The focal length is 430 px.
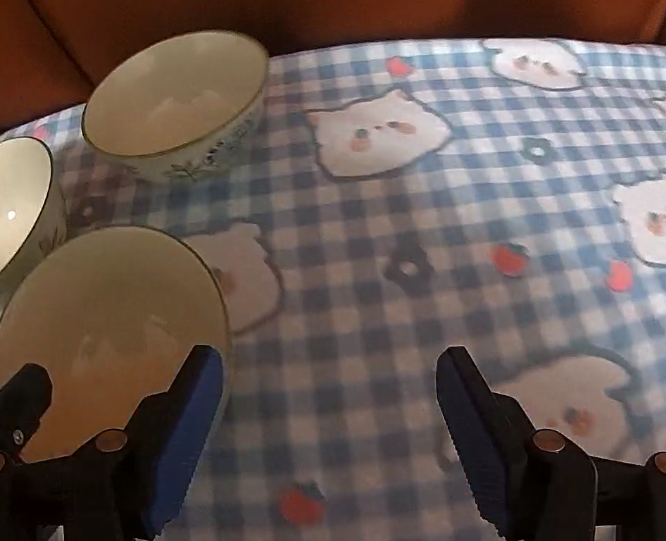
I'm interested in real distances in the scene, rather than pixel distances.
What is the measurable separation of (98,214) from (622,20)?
51.9cm

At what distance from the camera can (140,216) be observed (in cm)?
27.8

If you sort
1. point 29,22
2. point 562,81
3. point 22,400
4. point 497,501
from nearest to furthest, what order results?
point 497,501 < point 22,400 < point 29,22 < point 562,81

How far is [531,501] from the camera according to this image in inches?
2.54

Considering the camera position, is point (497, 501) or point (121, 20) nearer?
point (497, 501)

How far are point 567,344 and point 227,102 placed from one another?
26.4 centimetres

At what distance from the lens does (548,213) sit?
26.0cm

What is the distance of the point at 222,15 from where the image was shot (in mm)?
303

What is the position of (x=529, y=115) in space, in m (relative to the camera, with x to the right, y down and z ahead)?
(0.158, -0.121, 0.304)

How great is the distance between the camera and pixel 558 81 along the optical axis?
325 mm

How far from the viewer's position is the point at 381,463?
0.658ft

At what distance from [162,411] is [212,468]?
14.1 centimetres

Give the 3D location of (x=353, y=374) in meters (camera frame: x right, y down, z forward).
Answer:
(0.011, 0.054, 0.223)

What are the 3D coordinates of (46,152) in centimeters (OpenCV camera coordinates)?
(-17.7, -7.0, 21.8)

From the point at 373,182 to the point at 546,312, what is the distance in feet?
0.452

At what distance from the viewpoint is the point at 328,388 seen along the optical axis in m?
0.220

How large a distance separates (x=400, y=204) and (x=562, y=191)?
0.119 m

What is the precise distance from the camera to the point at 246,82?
0.853ft

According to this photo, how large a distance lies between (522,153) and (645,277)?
0.126 metres

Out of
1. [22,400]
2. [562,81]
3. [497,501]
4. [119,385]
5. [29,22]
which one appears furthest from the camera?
[562,81]

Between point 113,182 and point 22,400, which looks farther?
point 113,182

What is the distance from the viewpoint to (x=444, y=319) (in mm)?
234

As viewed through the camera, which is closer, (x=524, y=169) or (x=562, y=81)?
(x=524, y=169)
